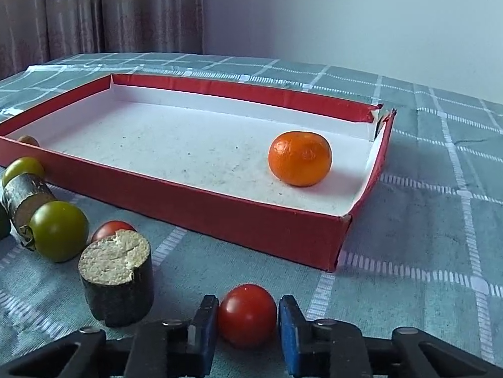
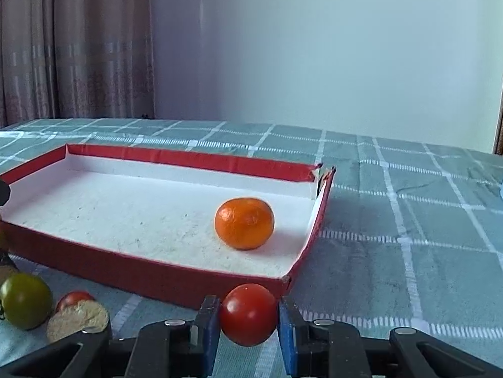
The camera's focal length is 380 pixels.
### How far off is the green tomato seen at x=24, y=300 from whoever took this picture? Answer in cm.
18.8 cm

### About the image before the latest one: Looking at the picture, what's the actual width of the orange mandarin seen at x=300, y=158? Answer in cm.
4.5 cm

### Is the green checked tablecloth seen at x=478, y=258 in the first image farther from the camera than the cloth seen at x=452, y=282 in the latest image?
no

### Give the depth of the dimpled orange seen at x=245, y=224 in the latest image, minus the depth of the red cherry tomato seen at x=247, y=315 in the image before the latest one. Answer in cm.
13.8 cm

